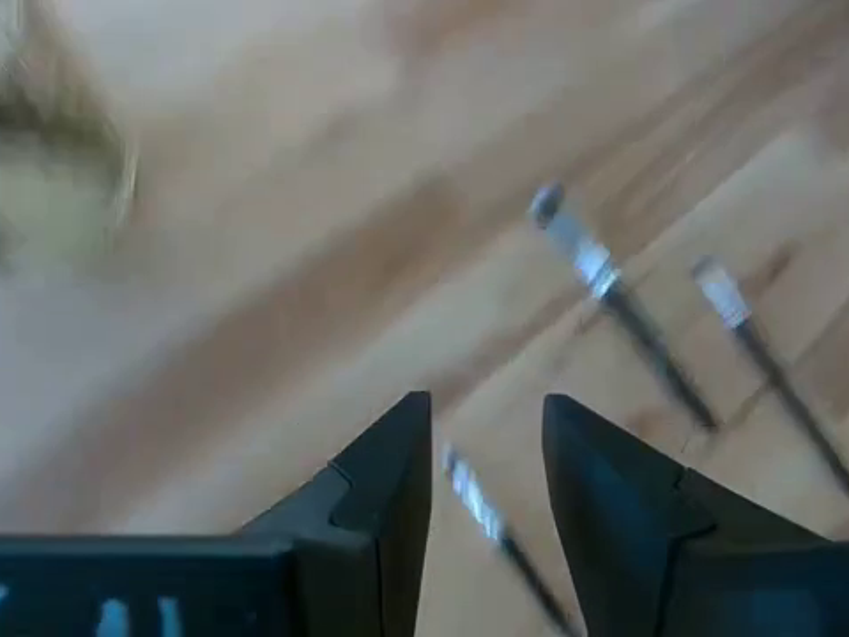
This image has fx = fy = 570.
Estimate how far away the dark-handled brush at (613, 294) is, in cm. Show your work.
True span ≈ 14.0 cm
Edge pixels: (539, 191), (711, 429)
Apparent span = sqrt((711 - 539)^2 + (429 - 191)^2) = 294 px
Depth = focal length * true span / apparent span = 570 * 14.0 / 294 = 27.1 cm
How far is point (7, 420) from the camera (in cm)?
20.4
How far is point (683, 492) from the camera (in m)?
0.068
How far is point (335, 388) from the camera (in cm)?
23.3
